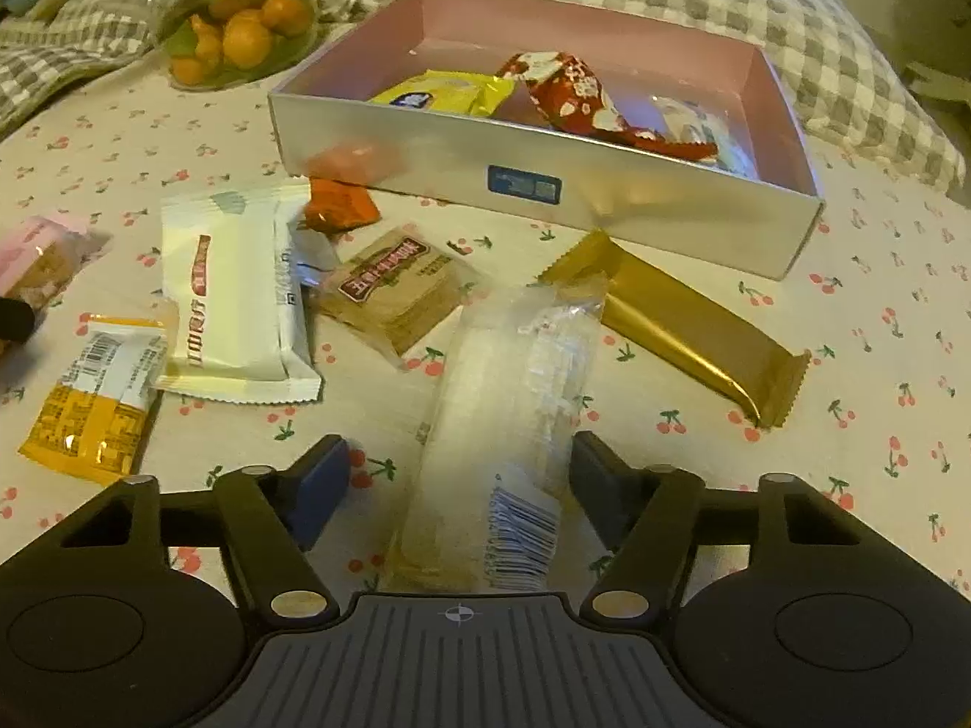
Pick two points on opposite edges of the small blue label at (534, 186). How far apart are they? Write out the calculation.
True span ≈ 3.2 cm
Edges: (487, 177), (560, 192)
Span in the image = √((560 − 487)² + (192 − 177)²) = 75 px
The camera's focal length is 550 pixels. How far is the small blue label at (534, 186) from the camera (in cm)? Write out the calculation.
Depth = focal length × true span ÷ span in the image = 550 × 3.2 ÷ 75 = 23.5 cm
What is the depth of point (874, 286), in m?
0.21
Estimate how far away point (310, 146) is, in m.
0.24
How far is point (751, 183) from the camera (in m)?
0.19
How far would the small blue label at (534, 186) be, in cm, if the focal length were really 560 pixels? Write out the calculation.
Depth = focal length × true span ÷ span in the image = 560 × 3.2 ÷ 75 = 23.9 cm
